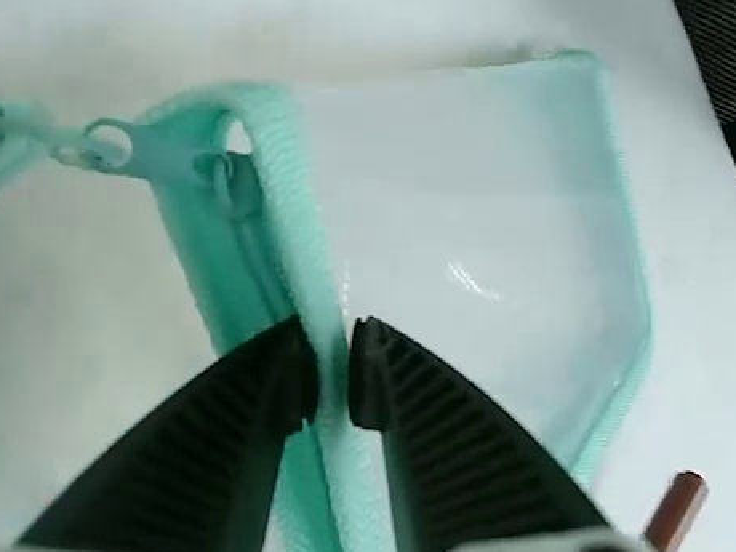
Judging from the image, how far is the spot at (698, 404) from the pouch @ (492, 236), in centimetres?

14.4

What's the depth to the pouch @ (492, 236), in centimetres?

25.5

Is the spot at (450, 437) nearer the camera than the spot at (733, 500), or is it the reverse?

spot at (450, 437)

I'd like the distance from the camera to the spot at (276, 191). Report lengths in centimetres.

13.0

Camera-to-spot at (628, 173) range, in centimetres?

32.1

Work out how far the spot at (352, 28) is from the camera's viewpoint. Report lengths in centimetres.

22.3

